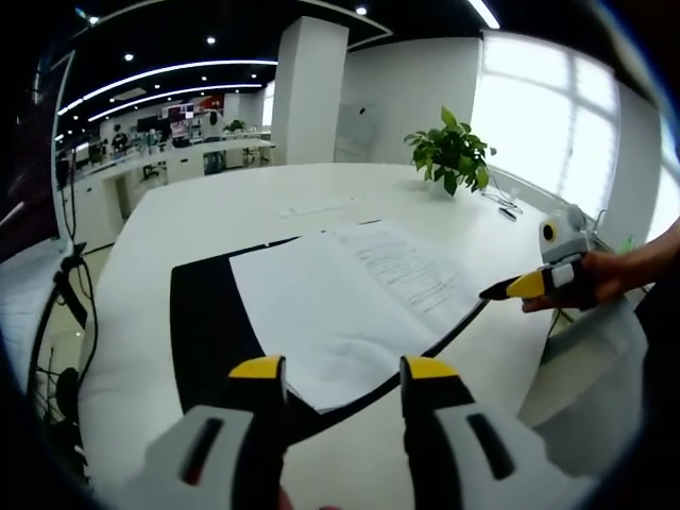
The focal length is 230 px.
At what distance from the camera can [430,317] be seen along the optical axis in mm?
275

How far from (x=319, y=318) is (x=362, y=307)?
0.06m

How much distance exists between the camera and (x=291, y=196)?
643 mm

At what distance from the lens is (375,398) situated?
18.7 cm

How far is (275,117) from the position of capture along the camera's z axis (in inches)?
101.05

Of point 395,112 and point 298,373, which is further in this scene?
point 395,112

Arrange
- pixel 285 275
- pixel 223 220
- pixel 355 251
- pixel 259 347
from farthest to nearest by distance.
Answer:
pixel 223 220 → pixel 355 251 → pixel 285 275 → pixel 259 347

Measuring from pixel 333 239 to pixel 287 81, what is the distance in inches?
112.45

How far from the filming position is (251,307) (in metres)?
0.27

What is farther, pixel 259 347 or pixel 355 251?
pixel 355 251

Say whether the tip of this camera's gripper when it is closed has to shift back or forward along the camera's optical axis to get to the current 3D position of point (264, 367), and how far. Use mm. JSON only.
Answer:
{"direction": "back", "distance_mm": 23}

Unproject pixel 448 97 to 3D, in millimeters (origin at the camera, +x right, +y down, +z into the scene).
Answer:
(1262, -1879, 1949)

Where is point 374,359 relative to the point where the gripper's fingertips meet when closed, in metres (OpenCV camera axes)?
(0.031, 0.053, 0.105)

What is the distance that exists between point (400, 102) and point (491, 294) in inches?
124.05

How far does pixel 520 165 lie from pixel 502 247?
2.03 meters

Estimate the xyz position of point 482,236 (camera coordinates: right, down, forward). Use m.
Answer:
(0.409, -0.055, 0.561)

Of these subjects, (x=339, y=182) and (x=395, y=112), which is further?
(x=395, y=112)

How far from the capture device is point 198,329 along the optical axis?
22.3 centimetres

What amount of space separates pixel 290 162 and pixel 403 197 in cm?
235.0

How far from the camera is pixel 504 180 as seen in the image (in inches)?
71.92

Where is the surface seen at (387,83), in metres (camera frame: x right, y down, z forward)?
(0.646, -2.491, 2.500)

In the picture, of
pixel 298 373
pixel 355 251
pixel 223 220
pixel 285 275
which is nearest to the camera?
pixel 298 373

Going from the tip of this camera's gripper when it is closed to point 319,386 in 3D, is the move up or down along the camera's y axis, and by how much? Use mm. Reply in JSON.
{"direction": "down", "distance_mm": 69}

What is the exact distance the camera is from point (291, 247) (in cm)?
39.4

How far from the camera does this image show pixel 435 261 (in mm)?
392

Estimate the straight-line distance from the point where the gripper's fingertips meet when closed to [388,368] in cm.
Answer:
12.2

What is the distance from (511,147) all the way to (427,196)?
6.215 feet
